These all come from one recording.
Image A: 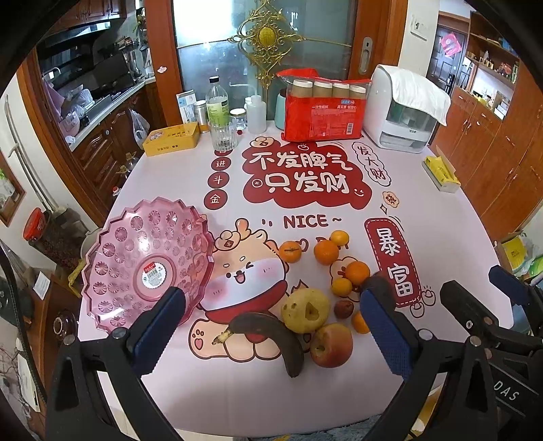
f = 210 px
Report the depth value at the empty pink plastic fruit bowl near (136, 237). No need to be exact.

It's 368 millimetres away.

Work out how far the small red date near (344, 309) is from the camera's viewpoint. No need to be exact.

Depth: 300 millimetres.

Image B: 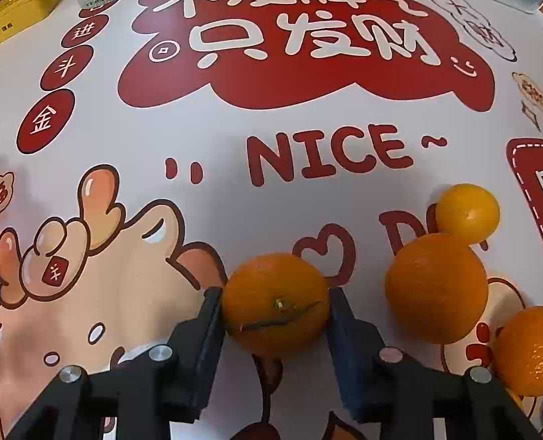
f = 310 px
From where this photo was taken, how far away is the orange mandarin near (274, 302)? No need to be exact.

Somewhere near 95 millimetres.

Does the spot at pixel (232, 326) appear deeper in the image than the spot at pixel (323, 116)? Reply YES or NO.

NO

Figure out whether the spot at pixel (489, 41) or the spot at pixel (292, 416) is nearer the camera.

The spot at pixel (292, 416) is closest.

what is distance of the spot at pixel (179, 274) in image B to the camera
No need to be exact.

Estimated at 133 millimetres.

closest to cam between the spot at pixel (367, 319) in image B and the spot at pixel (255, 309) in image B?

The spot at pixel (255, 309) in image B, I think.

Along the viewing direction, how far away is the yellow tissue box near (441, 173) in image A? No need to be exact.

Looks like 489 millimetres.

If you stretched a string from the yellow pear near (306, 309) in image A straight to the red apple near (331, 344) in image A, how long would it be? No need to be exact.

roughly 63 millimetres

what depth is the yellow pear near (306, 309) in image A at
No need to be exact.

Close to 276 millimetres.

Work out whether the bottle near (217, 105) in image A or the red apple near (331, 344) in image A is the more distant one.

Farther: the bottle

